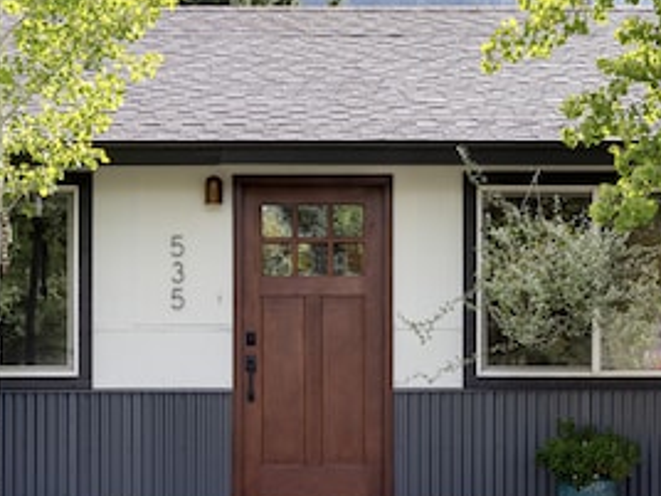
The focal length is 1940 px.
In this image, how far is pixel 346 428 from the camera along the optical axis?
41.3ft

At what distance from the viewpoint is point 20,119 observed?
1167cm

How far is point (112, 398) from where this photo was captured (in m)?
12.4

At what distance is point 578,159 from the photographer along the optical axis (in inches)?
485

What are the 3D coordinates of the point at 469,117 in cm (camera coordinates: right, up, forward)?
(90, 84, 1249)

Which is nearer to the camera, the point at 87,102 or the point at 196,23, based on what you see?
the point at 87,102

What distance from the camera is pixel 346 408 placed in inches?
496

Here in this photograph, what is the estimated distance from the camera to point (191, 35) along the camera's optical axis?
1442 centimetres

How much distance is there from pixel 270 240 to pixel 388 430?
1.45m

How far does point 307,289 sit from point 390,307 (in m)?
0.56

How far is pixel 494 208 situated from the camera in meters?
12.5

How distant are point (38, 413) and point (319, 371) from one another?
1828mm

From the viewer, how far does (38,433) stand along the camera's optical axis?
12.4 meters

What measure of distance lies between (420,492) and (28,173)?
128 inches

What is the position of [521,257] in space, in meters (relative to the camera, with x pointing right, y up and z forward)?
(1.21, -0.06, 12.31)

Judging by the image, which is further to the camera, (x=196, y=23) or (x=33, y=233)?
(x=196, y=23)

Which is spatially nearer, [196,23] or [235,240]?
[235,240]

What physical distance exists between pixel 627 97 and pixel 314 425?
3.06 metres

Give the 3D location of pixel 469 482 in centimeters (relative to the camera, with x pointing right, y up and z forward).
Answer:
(89, -150, 1247)

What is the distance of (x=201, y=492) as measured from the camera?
12.5m

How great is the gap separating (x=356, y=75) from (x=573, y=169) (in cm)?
181
